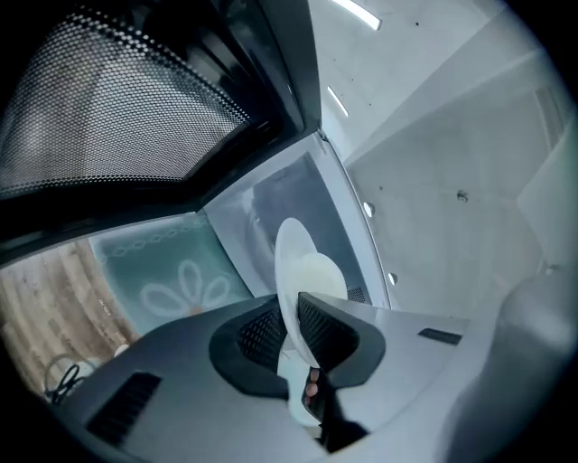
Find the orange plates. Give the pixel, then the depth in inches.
not visible

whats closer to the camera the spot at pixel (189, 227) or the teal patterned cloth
the teal patterned cloth

